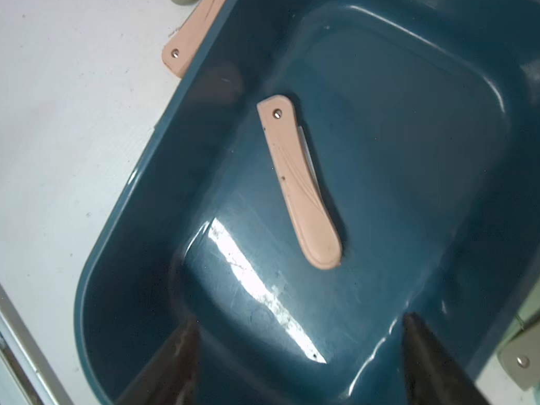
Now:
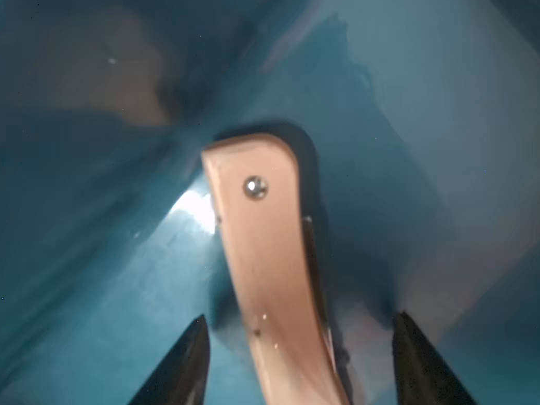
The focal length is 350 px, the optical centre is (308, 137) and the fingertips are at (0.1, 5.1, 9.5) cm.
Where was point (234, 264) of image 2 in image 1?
[271, 148]
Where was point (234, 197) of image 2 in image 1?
[269, 118]
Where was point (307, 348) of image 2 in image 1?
[306, 185]
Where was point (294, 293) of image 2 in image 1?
[297, 159]
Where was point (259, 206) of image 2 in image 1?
[279, 121]
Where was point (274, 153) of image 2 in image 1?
[282, 98]
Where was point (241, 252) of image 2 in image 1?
[274, 142]
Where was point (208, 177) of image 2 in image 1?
[259, 112]
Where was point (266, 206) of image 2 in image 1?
[282, 121]
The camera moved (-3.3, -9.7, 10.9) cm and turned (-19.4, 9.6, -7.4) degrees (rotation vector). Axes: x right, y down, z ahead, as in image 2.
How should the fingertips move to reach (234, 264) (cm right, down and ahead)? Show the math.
In image 1: (271, 148)
Lens distortion: small
With the camera's turn undone = (271, 148) rotated by (19.4, -9.6, 7.4) degrees = (213, 15)
Disparity in y = 15 - 264 = -249 px
Pixels from centre = 15 - 137 = -122 px
Depth = (focal length * move down - pixels from centre * move ahead) / disparity = (350 * (-9.7) - (-122) * 10.9) / (-249) = (-3395 - (-1329.8)) / (-249) = -2065.2 / (-249) = 8.3 cm
Right of the camera ≈ -1.7 cm
Down from the camera ≈ 2.8 cm
From the fingertips = (right, down, depth) - fingertips = (-1.7, 2.8, 8.3) - (0.1, 5.1, 9.5) = (-1.8, -2.3, -1.2) cm
Between the fingers? no
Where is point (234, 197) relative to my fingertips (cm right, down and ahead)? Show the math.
In image 1: (269, 118)
Lens distortion: small
With the camera's turn undone = (269, 118) rotated by (19.4, -9.6, 7.4) degrees = (213, -21)
Disparity in y = -21 - 197 = -218 px
Pixels from centre = -21 - 137 = -158 px
Depth = (focal length * move down - pixels from centre * move ahead) / disparity = (350 * (-9.7) - (-158) * 10.9) / (-218) = (-3395 - (-1722.2)) / (-218) = -1672.8 / (-218) = 7.7 cm
Right of the camera = (x - centre x) * depth / focal length = (234 - 308) * 7.7 / 350 = -1.6 cm
Down from the camera = (y - centre y) * depth / focal length = (197 - 137) * 7.7 / 350 = 1.3 cm
From the fingertips = (right, down, depth) - fingertips = (-1.6, 1.3, 7.7) - (0.1, 5.1, 9.5) = (-1.7, -3.8, -1.8) cm
Between the fingers? no
